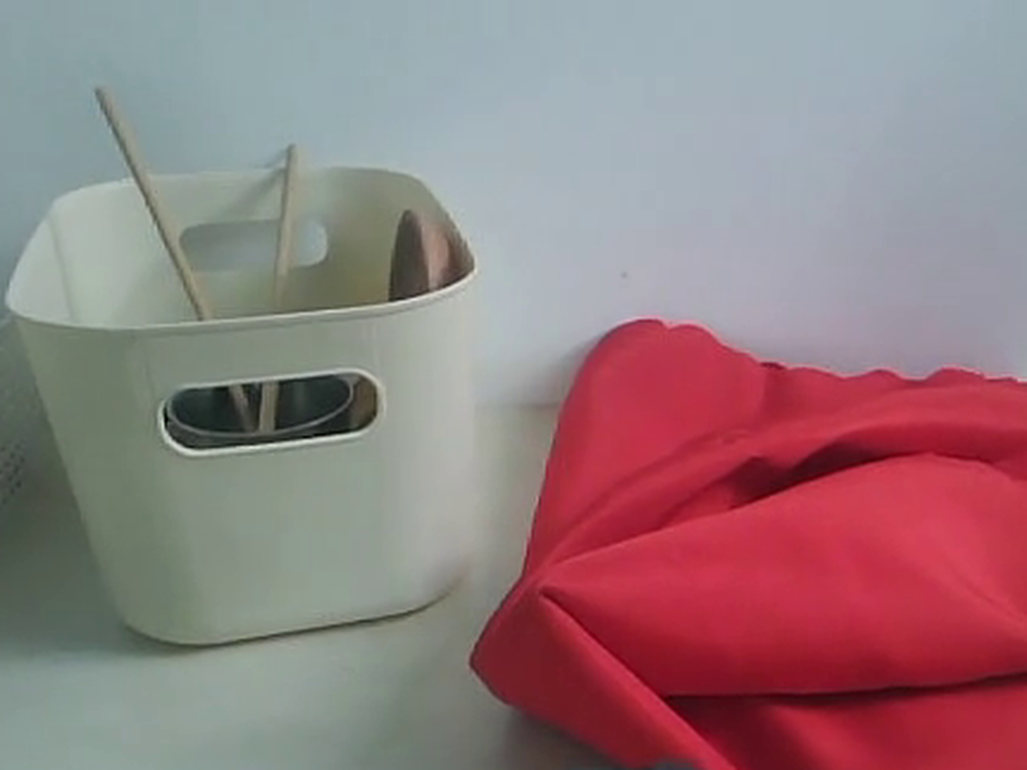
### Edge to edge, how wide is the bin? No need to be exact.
approx. 16 cm

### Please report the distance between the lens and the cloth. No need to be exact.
approx. 44 cm

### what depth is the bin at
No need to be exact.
approx. 47 cm

